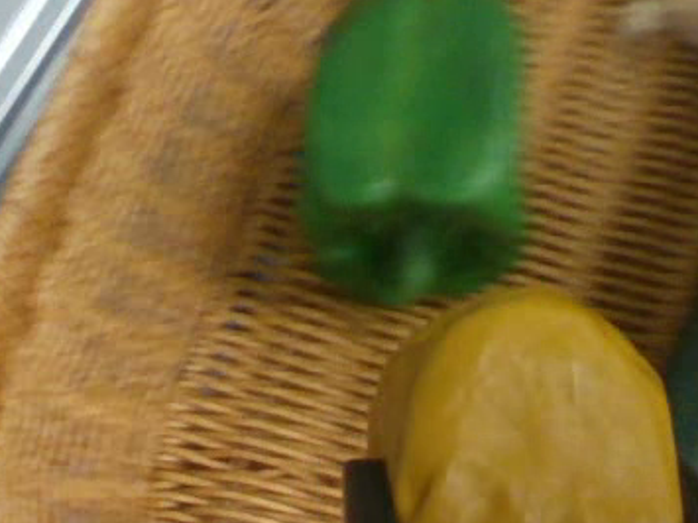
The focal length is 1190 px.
distance camera to the yellow-orange rounded vegetable at column 537, row 478: 156 millimeters.
viewer distance to the spot at column 193, row 2: 362 millimeters.
camera depth of the wicker basket at column 83, row 427: 342 millimeters.
nearer of the green bell pepper at column 415, row 138 and the spot at column 522, row 427: The spot at column 522, row 427.
the spot at column 166, row 254 depth: 364 millimeters.
